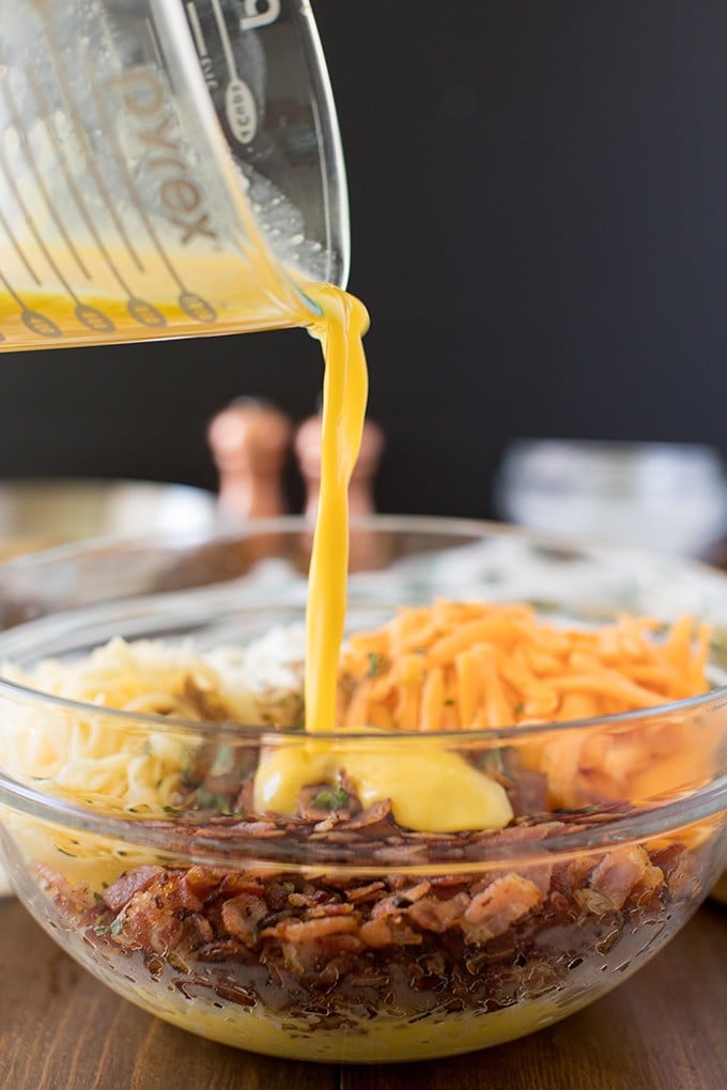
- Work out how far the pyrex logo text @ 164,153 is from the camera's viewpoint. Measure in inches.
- Approx. 17.4 in
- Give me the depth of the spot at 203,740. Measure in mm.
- Approx. 443 mm
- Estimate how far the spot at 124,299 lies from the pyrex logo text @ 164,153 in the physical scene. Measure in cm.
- Approx. 4.9 cm
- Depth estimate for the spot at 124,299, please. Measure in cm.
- Approx. 47.4 cm
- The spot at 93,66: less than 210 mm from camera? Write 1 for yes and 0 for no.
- 0
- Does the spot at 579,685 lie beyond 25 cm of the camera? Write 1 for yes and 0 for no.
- 1
